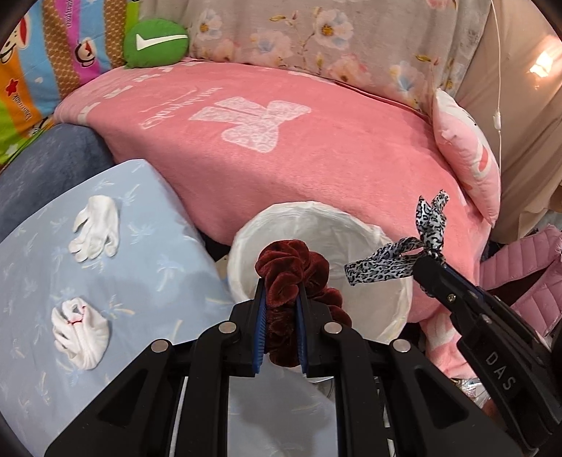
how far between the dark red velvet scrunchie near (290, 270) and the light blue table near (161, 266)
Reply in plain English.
~0.223 m
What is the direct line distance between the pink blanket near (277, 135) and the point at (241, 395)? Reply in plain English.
Roughly 0.428 m in a straight line.
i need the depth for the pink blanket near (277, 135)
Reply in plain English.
The depth is 0.416 m.
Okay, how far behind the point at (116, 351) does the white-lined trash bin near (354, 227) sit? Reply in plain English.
Approximately 0.168 m.
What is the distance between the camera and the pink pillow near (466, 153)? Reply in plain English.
The pink pillow near (466, 153) sits about 0.411 m away.
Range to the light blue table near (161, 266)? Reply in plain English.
Depth: 0.261 m.
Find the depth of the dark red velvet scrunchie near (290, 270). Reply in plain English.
Looks like 0.109 m.
